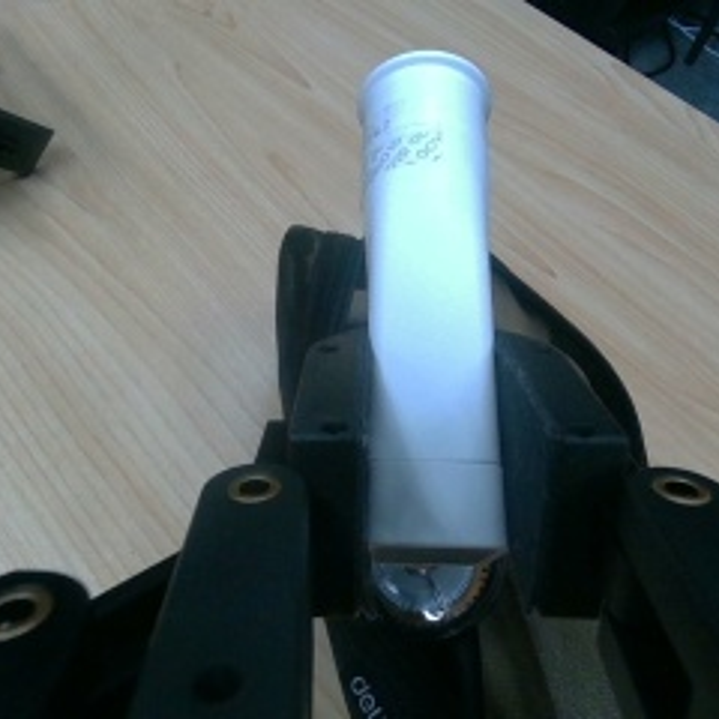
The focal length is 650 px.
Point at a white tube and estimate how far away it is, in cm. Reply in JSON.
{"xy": [423, 298], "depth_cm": 10.1}
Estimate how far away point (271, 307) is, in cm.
27.5
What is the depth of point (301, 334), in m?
0.185
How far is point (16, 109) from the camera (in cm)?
32.8
